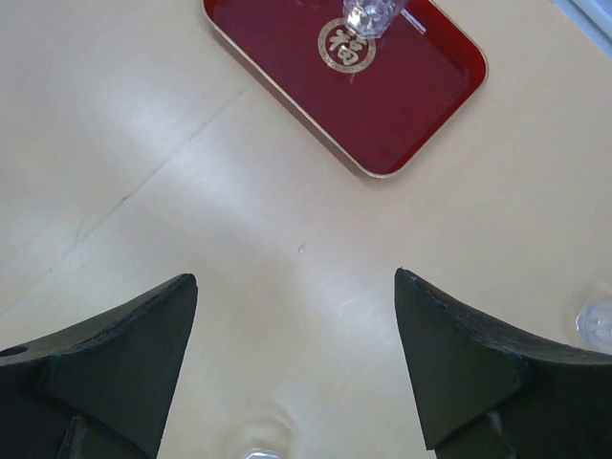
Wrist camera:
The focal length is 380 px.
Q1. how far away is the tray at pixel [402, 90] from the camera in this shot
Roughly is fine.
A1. The camera is 35 cm from the tray at pixel [402, 90].

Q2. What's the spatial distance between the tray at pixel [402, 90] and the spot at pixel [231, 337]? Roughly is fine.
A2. It's about 27 cm.

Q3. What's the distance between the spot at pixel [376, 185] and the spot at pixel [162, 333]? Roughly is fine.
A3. Around 27 cm.

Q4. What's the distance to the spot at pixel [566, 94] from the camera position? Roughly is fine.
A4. The depth is 38 cm.

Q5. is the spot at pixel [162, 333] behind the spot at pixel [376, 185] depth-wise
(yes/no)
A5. no

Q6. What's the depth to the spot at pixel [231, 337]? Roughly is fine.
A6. The spot at pixel [231, 337] sits about 32 cm away.

